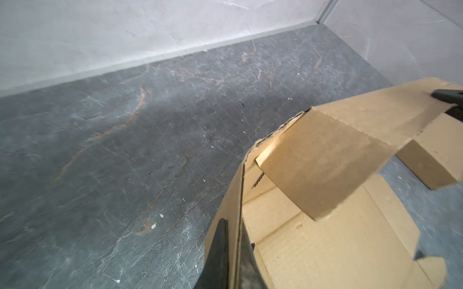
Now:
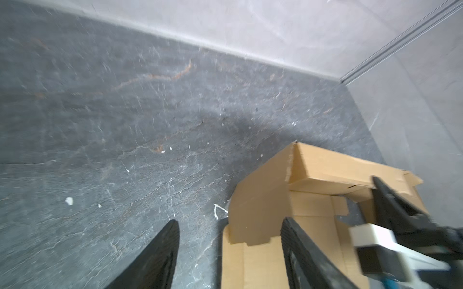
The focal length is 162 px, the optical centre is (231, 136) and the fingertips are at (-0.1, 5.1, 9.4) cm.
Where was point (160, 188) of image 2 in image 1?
[169, 277]
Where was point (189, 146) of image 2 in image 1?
[183, 198]
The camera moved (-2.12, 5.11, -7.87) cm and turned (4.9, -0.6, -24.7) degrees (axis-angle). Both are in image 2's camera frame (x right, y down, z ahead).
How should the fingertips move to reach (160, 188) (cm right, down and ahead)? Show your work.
In image 1: (169, 277)
Lens distortion: small
Without the rotation = (169, 277) rotated by (-4.9, 0.6, 24.7) degrees = (107, 259)
Parallax in y = 259 - 188 = 71 px
Pixels from centre = 259 - 136 = 123 px
Depth = (focal length * move down - pixels from centre * move ahead) / parallax = (162 * 5.11 - 123 * (-7.87)) / 71 = (827.82 - (-968.01)) / 71 = 1795.83 / 71 = 25.3 cm
Right of the camera: about -11.1 cm
Down from the camera: about 7.6 cm
Offset = (right, down, depth) - fingertips = (-11.1, 7.6, 25.3) - (-0.1, 5.1, 9.4) = (-11.0, 2.5, 15.9) cm
Between the fingers? no
